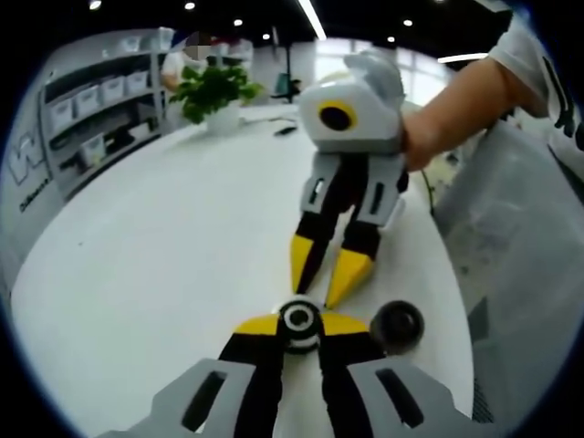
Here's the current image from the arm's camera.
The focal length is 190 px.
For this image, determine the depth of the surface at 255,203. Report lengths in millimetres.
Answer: Roughly 262 millimetres.
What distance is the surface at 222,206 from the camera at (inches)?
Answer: Roughly 10.3 inches from the viewpoint.
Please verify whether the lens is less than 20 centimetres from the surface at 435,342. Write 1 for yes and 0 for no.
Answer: 1
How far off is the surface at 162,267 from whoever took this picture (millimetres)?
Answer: It's 173 millimetres away.
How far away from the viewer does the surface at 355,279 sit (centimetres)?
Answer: 12.7 centimetres, roughly.
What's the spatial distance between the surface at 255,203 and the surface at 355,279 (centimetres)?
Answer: Estimated: 18.0 centimetres.
